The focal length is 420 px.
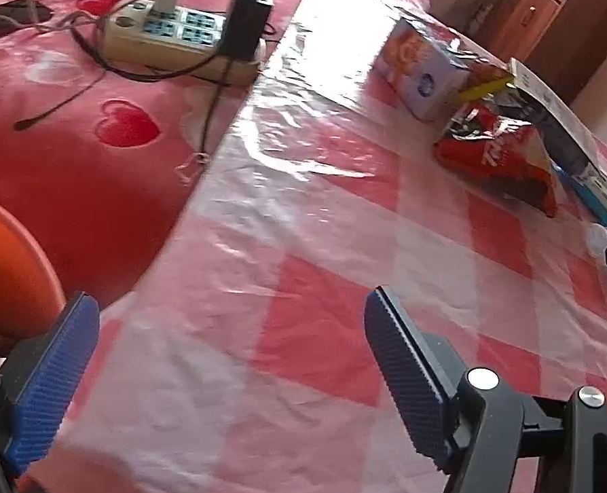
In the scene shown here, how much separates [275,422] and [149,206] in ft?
0.612

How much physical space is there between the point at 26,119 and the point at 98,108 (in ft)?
0.204

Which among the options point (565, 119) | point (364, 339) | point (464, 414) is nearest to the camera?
point (464, 414)

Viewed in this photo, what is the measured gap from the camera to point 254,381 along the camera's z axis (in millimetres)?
148

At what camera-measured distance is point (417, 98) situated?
11.87 inches

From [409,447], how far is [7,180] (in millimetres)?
324

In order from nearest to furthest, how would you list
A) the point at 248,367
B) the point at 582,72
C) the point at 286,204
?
1. the point at 248,367
2. the point at 286,204
3. the point at 582,72

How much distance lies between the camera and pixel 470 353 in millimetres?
199

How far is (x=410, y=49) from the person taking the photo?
296 mm

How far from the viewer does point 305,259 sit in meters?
0.189

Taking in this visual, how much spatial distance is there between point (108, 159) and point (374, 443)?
25.3 centimetres

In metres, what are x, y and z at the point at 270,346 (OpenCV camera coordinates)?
(-0.012, 0.039, 0.159)

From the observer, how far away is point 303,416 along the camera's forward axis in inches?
5.84

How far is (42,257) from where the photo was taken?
200mm

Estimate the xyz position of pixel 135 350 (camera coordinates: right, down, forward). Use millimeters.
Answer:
(-57, 38, 134)

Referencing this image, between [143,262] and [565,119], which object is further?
[565,119]

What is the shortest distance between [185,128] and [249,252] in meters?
0.194

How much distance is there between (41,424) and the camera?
69 millimetres

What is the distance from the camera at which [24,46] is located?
12.33 inches

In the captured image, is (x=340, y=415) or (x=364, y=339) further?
(x=364, y=339)

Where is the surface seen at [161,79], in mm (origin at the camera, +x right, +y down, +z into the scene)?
(-131, -157, 352)

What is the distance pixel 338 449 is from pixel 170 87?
33.1 centimetres

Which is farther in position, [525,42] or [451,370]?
[525,42]
